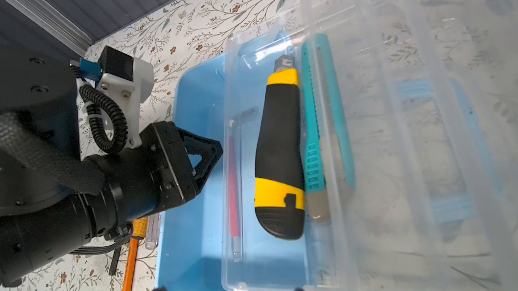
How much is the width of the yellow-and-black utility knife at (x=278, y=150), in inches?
roughly 1.4 inches
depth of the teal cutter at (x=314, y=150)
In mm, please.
Looks like 182 millimeters.
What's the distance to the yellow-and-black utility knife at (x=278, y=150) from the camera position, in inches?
The depth is 7.6 inches.
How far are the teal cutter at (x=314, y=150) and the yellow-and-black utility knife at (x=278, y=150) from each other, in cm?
Straight line: 2.7 centimeters.
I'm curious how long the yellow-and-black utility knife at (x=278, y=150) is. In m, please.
It measures roughly 0.161 meters.
